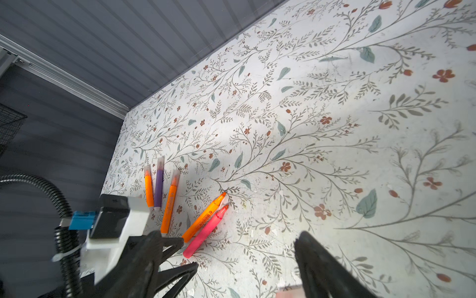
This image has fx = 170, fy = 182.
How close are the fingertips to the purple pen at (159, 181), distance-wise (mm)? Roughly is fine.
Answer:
380 mm
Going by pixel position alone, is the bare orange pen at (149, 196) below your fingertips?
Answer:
no
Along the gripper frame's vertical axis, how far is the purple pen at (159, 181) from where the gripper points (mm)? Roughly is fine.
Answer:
down 183 mm
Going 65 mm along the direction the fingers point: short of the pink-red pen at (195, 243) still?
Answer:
yes
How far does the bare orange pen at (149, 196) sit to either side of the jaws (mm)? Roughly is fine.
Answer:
left 200 mm
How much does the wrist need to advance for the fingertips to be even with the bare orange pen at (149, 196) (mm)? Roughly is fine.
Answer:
269 mm
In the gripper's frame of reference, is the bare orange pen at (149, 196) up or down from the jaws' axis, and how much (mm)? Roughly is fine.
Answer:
down 214 mm
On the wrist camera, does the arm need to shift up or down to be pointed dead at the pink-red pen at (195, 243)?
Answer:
down
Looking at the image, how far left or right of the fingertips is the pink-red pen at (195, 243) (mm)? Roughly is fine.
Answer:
left 57 mm
